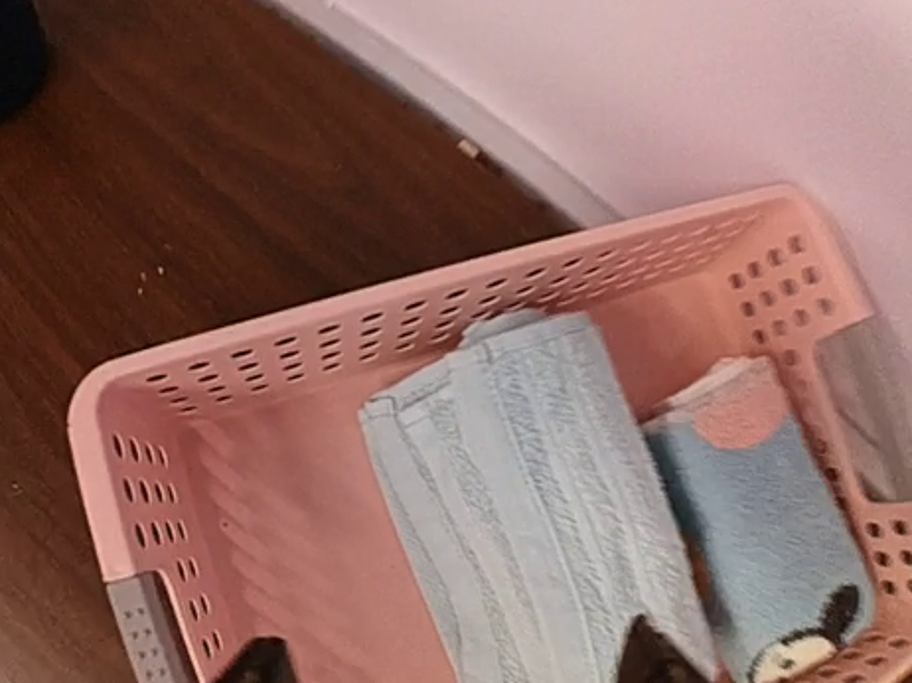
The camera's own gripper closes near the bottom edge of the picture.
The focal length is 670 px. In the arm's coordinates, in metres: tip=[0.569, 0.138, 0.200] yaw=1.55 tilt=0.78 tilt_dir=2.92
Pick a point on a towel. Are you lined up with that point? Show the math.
Towel: pixel (747, 490)
Going straight down, the gripper lands at: (371, 593)
Error right in the image ≈ 0.149 m
Error up in the image ≈ 0.035 m
Image right, in the arm's axes = (cos(yaw), sin(yaw)) = (cos(1.55), sin(1.55)) = (0.021, 1.000)
Image up, in the arm's axes = (-sin(yaw), cos(yaw)) = (-1.000, 0.021)
Move = error right × image right + error up × image up = 0.149 × (0.021, 1.000) + 0.035 × (-1.000, 0.021) = (-0.032, 0.150) m
New position = tip + move = (0.569, 0.138) + (-0.032, 0.150) = (0.537, 0.288) m
Length of the move = √((-0.032)² + 0.150²) = 0.153 m
Lined up (within 0.02 m)? 0.153 ≥ 0.02, so no
